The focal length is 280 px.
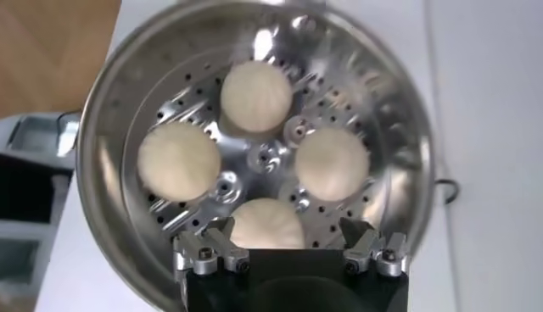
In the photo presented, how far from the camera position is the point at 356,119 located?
31.6cm

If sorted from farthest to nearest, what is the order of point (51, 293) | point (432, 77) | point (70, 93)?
point (70, 93) > point (432, 77) > point (51, 293)

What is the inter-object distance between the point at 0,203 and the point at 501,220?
3.603 ft

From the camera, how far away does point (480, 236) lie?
0.464 meters

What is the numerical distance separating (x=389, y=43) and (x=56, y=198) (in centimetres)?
97.8

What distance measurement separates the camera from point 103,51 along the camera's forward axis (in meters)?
1.171

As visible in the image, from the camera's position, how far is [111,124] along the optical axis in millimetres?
246

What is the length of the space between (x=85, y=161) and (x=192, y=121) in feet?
0.367

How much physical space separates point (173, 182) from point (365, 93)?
21.4cm

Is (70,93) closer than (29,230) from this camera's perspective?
No

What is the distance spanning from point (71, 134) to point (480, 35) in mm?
1201

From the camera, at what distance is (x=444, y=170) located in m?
0.486

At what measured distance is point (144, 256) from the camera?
9.44 inches

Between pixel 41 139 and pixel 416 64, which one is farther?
pixel 41 139

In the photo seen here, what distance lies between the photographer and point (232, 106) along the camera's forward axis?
0.281m

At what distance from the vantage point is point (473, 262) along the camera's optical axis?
450mm

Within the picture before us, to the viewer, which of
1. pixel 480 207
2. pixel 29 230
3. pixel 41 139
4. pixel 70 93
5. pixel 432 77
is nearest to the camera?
pixel 480 207

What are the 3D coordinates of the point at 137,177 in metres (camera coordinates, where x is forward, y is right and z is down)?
(0.275, -0.136, 0.020)

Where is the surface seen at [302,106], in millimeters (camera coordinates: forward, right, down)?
(317, 32, -58)

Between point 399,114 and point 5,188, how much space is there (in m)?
0.913

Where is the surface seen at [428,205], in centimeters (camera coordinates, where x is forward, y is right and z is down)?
(22.9, 12.8, 4.0)

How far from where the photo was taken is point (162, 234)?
10.41 inches

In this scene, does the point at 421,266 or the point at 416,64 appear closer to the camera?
the point at 421,266
